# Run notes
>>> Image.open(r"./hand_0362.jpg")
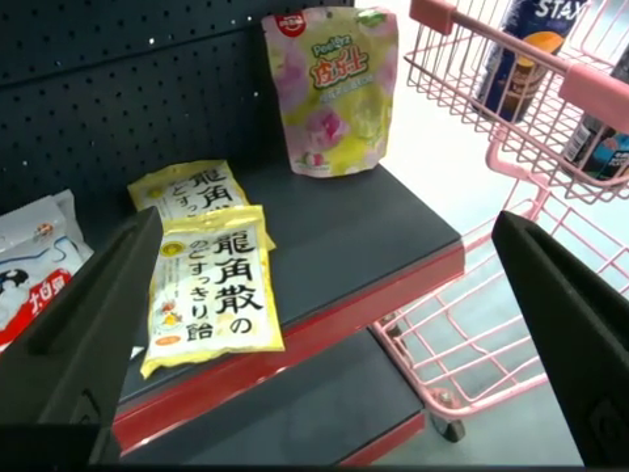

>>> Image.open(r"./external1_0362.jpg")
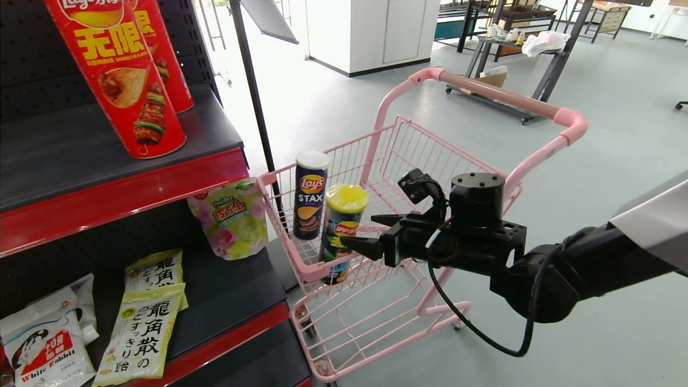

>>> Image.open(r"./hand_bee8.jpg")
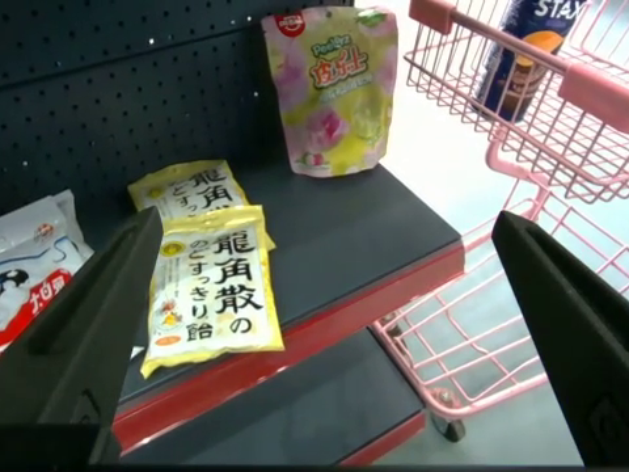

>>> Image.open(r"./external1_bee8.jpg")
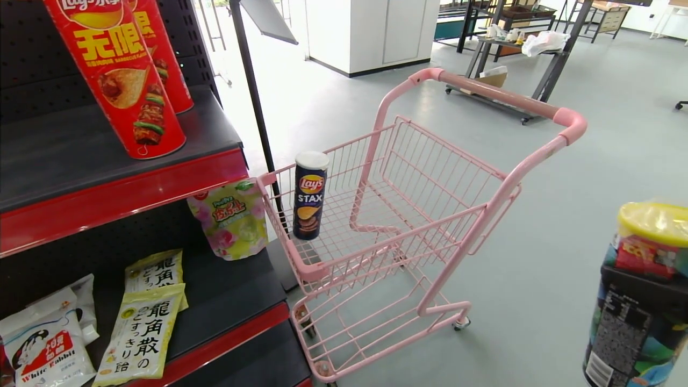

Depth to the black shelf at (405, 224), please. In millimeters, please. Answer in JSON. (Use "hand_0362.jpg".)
{"answer_mm": 533}
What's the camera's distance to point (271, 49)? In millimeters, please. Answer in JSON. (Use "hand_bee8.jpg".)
{"answer_mm": 507}
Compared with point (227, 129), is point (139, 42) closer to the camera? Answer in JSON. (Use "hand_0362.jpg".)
{"answer": true}
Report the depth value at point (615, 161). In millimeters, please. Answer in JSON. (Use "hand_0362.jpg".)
{"answer_mm": 418}
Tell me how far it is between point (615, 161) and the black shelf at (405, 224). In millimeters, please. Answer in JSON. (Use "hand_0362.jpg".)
{"answer_mm": 216}
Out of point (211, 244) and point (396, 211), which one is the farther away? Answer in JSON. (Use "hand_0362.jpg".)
{"answer": "point (396, 211)"}
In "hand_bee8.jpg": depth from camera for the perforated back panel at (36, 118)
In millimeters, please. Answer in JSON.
{"answer_mm": 460}
